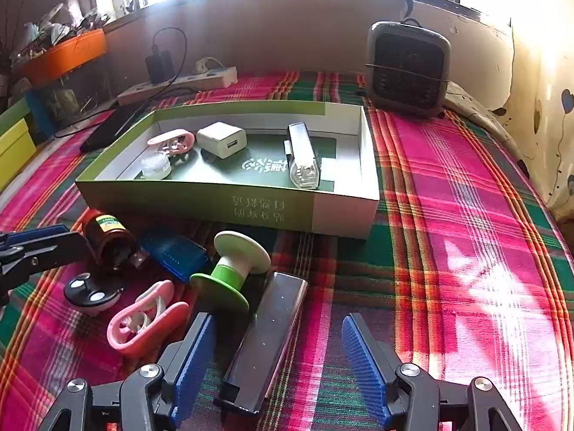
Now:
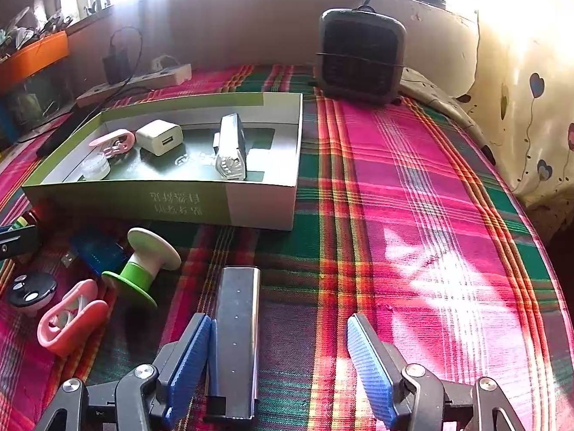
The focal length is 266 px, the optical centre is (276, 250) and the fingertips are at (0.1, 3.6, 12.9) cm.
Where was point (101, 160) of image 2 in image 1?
[163, 159]
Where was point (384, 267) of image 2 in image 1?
[447, 276]
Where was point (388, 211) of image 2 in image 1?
[447, 225]
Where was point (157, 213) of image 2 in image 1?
[235, 216]
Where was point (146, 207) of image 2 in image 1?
[219, 209]
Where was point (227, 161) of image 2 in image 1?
[301, 169]
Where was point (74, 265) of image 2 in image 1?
[145, 266]
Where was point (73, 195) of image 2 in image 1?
[135, 194]
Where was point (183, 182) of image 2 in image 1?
[258, 188]
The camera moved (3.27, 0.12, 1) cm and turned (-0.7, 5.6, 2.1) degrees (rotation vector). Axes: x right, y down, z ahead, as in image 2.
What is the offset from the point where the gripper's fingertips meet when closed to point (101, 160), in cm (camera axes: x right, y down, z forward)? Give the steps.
Match in image 1: (163, 159)
Lens distortion: too large to triangulate
Depth ≈ 19.0 cm
Right of the camera ≈ -15.7 cm
Down from the camera ≈ -8.1 cm
Offset = (right, down, depth) - fingertips = (-15.7, -8.1, 19.0) - (0.1, 3.6, 12.9) = (-15.8, -11.7, 6.1) cm
If I closed now, would that point be between the fingertips? no
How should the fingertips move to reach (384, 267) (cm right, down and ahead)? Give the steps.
Match in image 1: (447, 276)
Lens distortion: too large to triangulate
Depth ≈ 14.3 cm
Right of the camera ≈ 6.1 cm
Down from the camera ≈ 0.9 cm
Offset = (right, down, depth) - fingertips = (6.1, 0.9, 14.3) - (0.1, 3.6, 12.9) = (6.0, -2.7, 1.4) cm
If I closed now, would that point be between the fingertips? no
